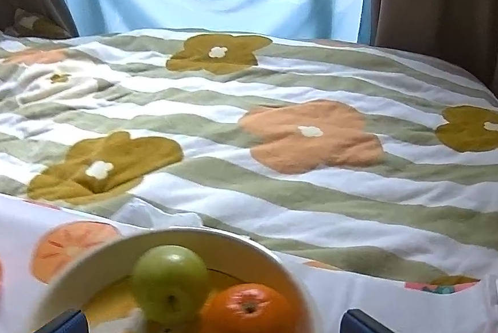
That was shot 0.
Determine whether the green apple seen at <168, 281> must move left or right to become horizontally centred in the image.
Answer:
Right.
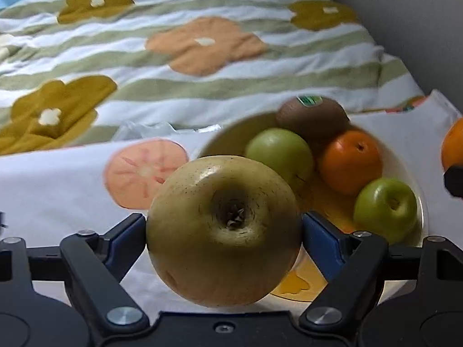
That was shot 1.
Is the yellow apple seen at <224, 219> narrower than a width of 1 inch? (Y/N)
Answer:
N.
